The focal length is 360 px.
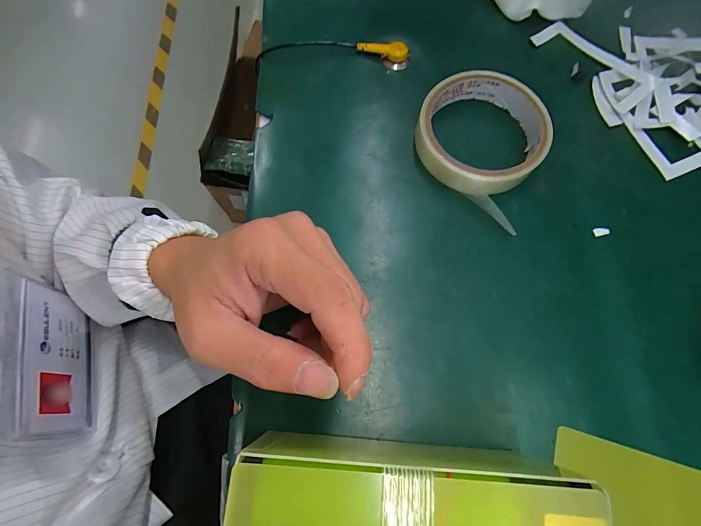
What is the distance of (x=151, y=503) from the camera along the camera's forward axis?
29.3cm

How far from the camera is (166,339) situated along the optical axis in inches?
14.21

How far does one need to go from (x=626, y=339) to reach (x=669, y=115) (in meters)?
0.18

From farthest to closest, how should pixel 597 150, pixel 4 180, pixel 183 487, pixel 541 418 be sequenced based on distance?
pixel 183 487 > pixel 597 150 > pixel 4 180 > pixel 541 418

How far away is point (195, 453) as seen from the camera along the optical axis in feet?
1.06

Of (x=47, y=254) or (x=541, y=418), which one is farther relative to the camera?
(x=47, y=254)

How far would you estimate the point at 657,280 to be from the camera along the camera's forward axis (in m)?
0.24

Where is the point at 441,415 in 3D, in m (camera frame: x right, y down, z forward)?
(0.054, 0.091, 0.214)

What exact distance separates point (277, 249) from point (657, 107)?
318 millimetres

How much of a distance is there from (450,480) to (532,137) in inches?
9.46

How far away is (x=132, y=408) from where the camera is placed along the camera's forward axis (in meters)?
0.30

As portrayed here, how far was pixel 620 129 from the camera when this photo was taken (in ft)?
0.91

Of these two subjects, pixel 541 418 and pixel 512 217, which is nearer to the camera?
pixel 541 418

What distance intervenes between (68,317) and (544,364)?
32.4cm

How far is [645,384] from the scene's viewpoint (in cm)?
22.3

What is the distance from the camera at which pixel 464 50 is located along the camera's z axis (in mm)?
307

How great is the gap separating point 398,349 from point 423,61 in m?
0.23

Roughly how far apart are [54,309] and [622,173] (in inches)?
16.37

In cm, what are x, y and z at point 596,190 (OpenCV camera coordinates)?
(18.0, -5.3, 26.5)

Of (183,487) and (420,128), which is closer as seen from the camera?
(420,128)

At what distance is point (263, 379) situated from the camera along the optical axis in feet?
0.48

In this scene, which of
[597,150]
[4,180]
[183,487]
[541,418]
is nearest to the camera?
[541,418]

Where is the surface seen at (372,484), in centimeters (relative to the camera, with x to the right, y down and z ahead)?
(0.8, 8.5, 13.9)
